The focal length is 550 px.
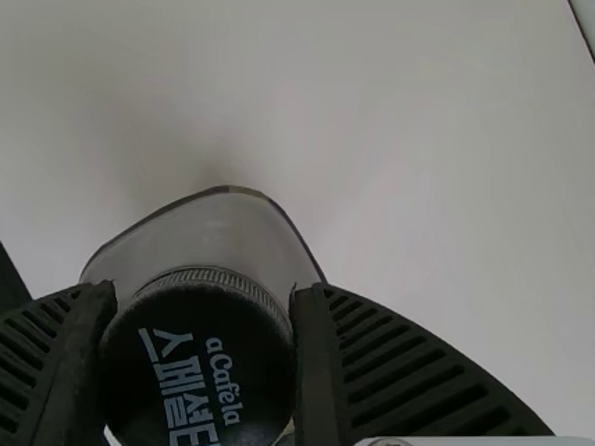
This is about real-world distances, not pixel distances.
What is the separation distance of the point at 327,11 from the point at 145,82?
94 millimetres

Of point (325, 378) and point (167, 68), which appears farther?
point (167, 68)

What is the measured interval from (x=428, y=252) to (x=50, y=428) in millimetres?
231

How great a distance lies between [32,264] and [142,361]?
0.200 meters

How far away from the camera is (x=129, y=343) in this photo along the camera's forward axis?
96 mm

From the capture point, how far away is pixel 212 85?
26.9cm

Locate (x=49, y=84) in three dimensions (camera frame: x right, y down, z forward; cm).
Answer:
(-12.3, -6.9, 26.4)

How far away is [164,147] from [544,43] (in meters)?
0.190

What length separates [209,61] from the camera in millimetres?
269

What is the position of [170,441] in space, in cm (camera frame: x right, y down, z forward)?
(-2.4, 4.2, 10.0)

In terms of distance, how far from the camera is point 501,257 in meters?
0.282

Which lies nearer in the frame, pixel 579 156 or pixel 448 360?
pixel 448 360

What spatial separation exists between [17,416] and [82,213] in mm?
208

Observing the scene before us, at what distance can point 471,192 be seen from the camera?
0.919 ft

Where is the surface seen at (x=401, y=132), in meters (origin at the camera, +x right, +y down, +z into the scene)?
(0.050, -0.044, 0.277)

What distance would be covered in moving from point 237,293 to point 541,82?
0.237m

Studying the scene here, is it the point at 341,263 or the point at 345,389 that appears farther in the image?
the point at 341,263

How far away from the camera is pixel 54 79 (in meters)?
0.264

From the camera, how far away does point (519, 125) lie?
0.280 m

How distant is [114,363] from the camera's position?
0.097 m

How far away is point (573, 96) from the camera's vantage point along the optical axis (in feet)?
0.923
